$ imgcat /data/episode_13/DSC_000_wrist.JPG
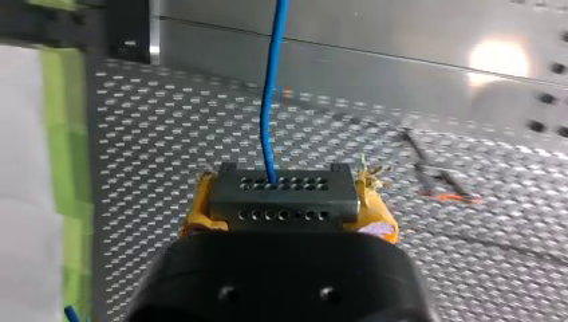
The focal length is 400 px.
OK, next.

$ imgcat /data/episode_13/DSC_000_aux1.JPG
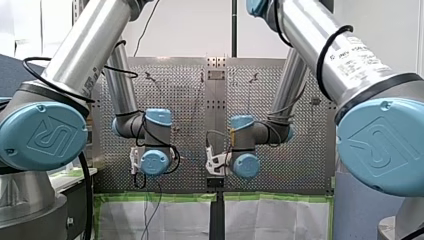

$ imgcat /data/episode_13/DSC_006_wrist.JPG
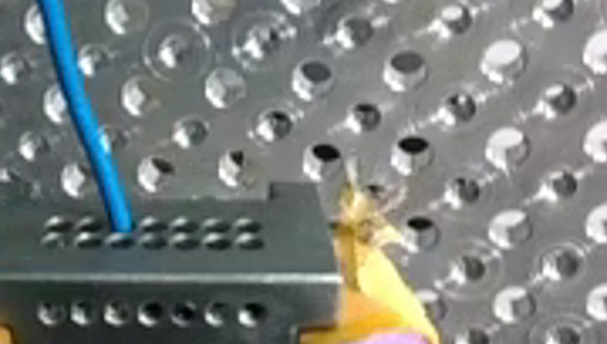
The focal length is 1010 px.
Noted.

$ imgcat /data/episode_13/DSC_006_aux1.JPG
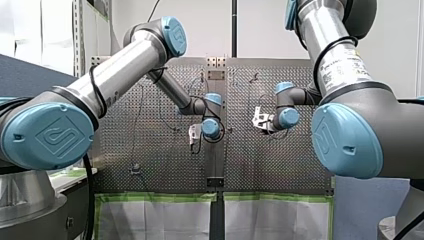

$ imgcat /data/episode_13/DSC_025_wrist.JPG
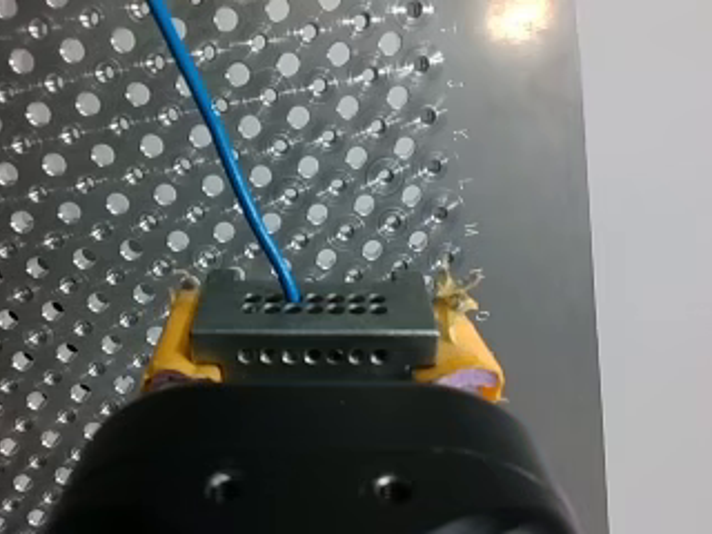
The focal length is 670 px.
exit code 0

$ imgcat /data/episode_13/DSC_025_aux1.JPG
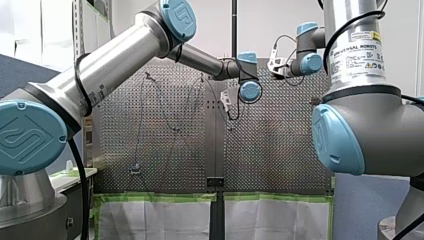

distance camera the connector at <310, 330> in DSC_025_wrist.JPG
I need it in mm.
119mm
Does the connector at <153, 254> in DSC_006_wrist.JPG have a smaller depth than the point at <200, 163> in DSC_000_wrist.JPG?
yes
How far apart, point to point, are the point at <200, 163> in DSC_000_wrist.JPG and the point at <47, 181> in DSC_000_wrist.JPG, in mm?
217mm
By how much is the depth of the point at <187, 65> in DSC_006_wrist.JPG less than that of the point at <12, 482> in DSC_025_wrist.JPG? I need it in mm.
98mm
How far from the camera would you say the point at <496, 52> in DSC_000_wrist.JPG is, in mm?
424mm
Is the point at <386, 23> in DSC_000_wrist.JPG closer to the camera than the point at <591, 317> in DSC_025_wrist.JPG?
no
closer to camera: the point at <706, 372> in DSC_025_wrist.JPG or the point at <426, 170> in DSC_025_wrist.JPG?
the point at <426, 170> in DSC_025_wrist.JPG
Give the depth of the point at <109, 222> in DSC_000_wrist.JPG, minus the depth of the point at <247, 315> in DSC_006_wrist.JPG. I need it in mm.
434mm
